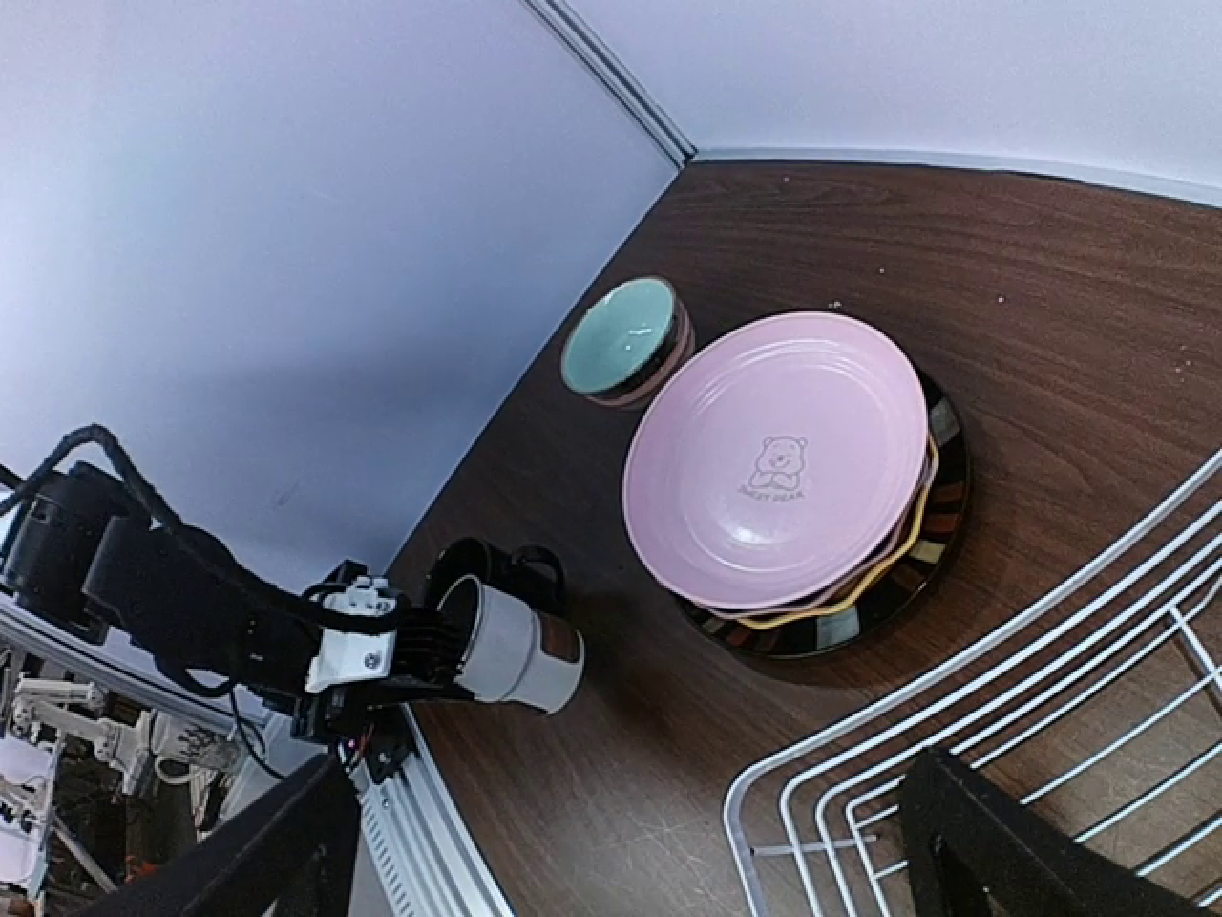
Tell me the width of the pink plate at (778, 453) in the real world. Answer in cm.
About 19.7 cm.
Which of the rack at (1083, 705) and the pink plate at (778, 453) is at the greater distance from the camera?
The pink plate.
